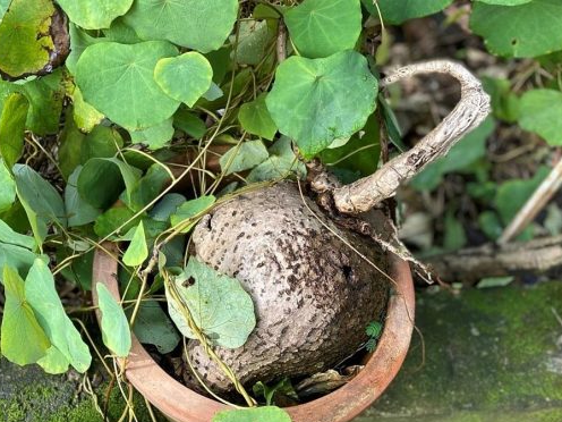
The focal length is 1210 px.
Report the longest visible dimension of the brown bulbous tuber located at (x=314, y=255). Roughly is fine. 24 centimetres
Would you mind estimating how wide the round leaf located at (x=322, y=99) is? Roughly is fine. 6 centimetres
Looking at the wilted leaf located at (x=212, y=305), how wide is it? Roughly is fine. 5 centimetres
